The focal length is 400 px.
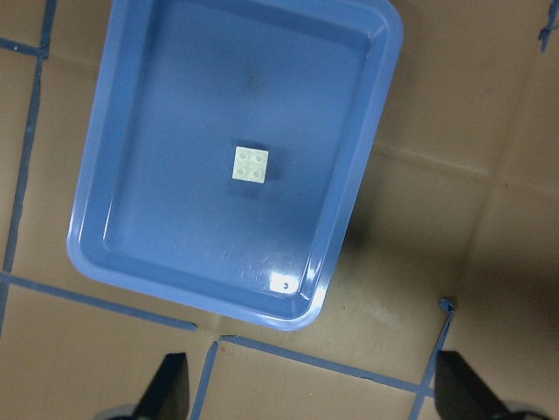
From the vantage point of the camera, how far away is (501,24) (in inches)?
15.91

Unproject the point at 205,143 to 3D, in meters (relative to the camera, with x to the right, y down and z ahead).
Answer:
(-0.082, -0.070, 0.428)

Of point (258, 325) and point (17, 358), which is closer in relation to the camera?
point (258, 325)

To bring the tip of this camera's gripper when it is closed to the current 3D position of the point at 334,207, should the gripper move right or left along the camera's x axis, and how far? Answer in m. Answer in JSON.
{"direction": "right", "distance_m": 0.041}

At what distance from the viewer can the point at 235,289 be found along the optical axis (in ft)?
1.45

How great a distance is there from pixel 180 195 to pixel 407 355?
0.31m

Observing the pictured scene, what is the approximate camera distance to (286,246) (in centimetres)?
44.2

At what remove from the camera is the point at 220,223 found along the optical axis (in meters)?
0.44

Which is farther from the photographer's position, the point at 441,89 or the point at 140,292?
the point at 140,292

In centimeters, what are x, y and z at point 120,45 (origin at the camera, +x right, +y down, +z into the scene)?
(-15.5, -15.5, 38.4)

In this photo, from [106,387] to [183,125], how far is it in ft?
1.04

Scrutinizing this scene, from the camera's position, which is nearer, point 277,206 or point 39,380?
point 277,206

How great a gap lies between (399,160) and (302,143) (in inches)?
4.09

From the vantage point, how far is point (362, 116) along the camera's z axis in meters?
0.42

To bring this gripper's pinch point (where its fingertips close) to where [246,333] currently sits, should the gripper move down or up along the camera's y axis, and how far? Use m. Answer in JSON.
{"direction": "down", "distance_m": 0.083}

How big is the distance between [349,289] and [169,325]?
20.8cm

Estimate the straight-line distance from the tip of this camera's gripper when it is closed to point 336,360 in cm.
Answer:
32.5

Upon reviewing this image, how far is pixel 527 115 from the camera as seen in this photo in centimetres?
41.7

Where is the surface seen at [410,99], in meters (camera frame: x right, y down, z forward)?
(0.132, -0.114, 0.417)

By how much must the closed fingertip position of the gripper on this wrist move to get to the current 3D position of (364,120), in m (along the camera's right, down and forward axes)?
(0.068, -0.146, 0.238)

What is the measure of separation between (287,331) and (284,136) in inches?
7.98

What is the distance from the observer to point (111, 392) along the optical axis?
0.47m

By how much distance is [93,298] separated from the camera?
46.0 cm

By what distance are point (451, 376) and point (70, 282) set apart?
44.2 centimetres

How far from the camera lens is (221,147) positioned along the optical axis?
428 millimetres
